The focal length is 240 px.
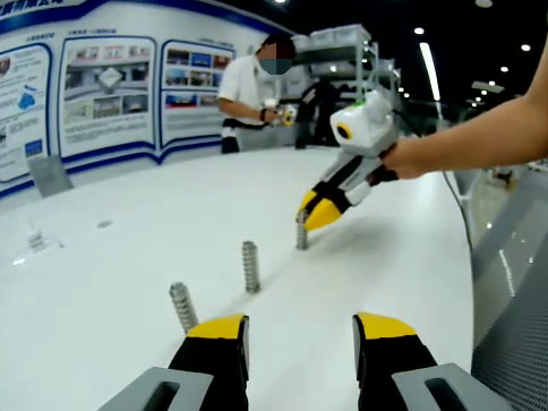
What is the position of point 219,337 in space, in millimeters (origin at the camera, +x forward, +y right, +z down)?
(84, -23, 53)

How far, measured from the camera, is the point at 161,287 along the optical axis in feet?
0.822

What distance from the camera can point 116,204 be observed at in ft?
1.769

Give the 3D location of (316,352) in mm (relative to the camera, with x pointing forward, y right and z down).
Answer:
(169, 32, 122)

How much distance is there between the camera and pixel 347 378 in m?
0.140

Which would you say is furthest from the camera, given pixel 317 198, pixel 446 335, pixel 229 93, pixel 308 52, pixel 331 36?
pixel 308 52

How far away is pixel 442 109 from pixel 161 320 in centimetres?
519.3

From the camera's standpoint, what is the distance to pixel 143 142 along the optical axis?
6.375 feet

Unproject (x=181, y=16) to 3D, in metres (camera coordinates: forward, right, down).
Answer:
(1.757, -1.006, -1.917)

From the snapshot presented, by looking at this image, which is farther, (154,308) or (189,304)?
(154,308)

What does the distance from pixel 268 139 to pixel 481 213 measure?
2.539 meters

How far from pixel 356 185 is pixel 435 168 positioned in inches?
4.95

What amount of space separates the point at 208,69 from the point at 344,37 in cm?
146.9

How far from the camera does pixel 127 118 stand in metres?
1.753

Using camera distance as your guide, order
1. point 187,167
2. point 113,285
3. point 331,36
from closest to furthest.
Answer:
point 113,285
point 187,167
point 331,36

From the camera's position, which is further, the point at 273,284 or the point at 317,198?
the point at 317,198

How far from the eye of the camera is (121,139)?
1.772 meters

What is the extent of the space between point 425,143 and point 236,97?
1225 millimetres

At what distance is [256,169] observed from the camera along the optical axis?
2.948ft

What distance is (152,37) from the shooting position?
5.391ft

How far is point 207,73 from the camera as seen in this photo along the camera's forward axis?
2.247 metres

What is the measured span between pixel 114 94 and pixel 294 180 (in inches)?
75.47

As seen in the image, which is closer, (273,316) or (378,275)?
(273,316)
